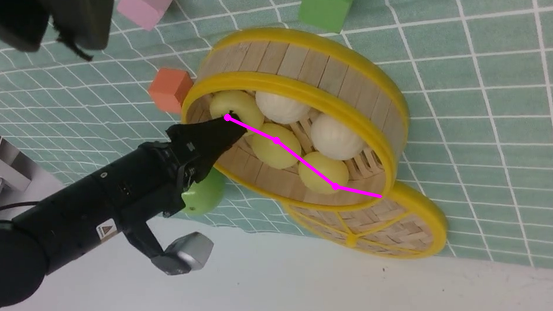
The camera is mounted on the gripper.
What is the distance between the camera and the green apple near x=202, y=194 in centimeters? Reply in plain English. Measured from the camera, the green apple near x=202, y=194 is 71.9 cm away.
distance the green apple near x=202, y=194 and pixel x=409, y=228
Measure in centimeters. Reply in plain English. Between the green apple near x=202, y=194 and pixel x=409, y=228, the distance is 27.3 cm.
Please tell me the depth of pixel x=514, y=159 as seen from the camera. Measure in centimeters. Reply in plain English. The camera depth at pixel x=514, y=159 is 51.0 cm.
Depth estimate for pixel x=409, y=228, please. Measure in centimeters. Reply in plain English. Pixel x=409, y=228 appears at a camera distance of 65.9 cm.
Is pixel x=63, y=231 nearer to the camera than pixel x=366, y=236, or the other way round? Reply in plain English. Of pixel x=366, y=236 and pixel x=63, y=231, the shallower in depth is pixel x=63, y=231.
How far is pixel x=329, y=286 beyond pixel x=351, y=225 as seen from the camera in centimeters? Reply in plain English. Pixel x=329, y=286 is more remote from the camera than pixel x=351, y=225 by 12.7 cm.
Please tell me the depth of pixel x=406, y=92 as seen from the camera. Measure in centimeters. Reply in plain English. Seen from the camera, pixel x=406, y=92 lies at a depth of 48.0 cm.
